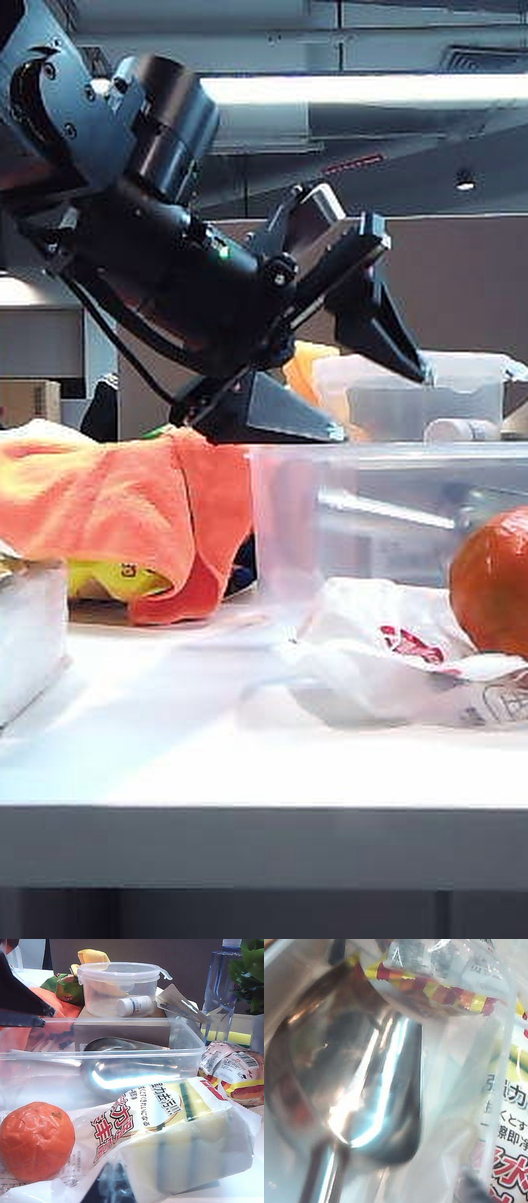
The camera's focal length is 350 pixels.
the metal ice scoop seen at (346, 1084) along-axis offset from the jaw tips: 9cm
